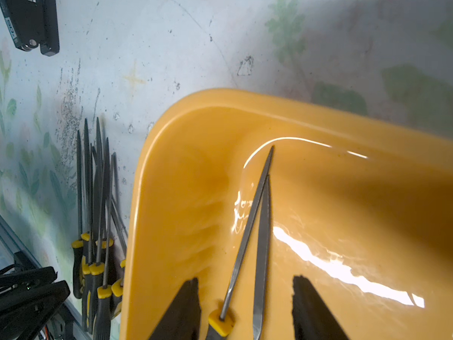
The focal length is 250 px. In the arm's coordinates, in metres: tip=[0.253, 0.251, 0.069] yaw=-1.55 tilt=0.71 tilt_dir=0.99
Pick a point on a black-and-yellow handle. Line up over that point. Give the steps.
Black-and-yellow handle: pixel (219, 328)
Spot straight below the gripper: (296, 235)
Offset right in the picture: about -0.046 m
Offset up in the picture: about -0.066 m
Picture right, in the arm's axes = (cos(yaw), sin(yaw)) = (cos(-1.55), sin(-1.55)) = (0.021, -1.000)
Picture up, in the arm's axes = (-sin(yaw), cos(yaw)) = (1.000, 0.021)
Move = offset right * picture right + offset up * picture up = -0.046 * (0.021, -1.000) + (-0.066) * (1.000, 0.021) = (-0.067, 0.045) m
Goal = tip + move = (0.253, 0.251) + (-0.067, 0.045) = (0.186, 0.296) m
Length of the move = sqrt((-0.067)^2 + 0.045^2) = 0.081 m
Lined up before moving (within 0.02 m)? 0.081 >= 0.02, so no
